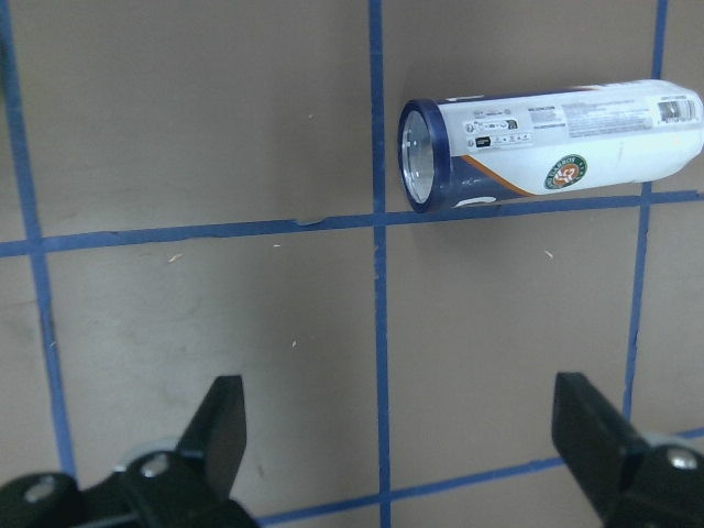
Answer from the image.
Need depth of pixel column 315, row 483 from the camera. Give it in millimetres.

It's roughly 426 millimetres from the lens.

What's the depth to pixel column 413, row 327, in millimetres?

Close to 419 millimetres.

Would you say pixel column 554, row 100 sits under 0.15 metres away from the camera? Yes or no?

No

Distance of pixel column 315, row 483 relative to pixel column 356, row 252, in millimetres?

That's roughly 197 millimetres.

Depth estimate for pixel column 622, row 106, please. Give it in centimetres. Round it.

It's 35 centimetres away.

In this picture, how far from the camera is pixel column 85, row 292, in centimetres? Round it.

The depth is 36 centimetres.

